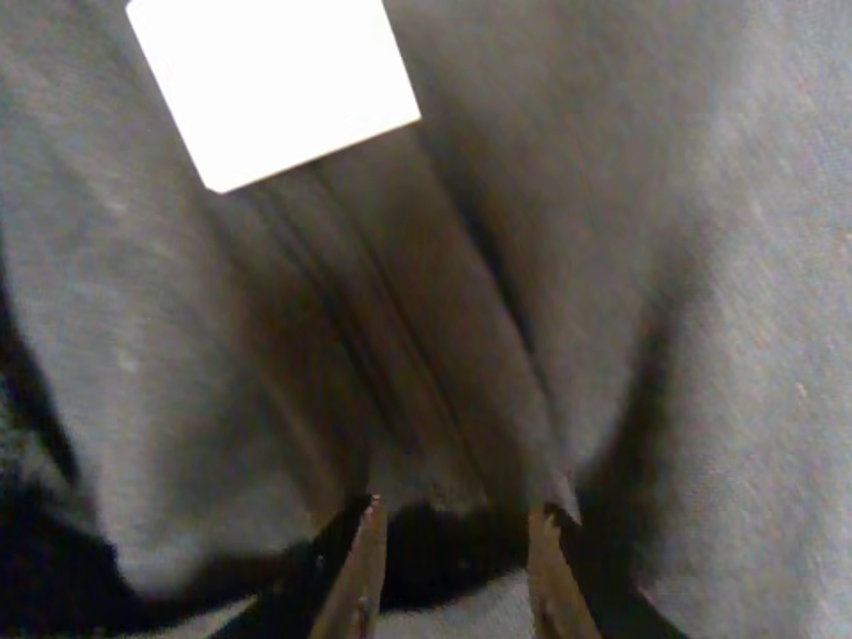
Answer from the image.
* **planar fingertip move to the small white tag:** 2.7 centimetres to the left / 6.7 centimetres up
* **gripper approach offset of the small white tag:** 2.8 centimetres
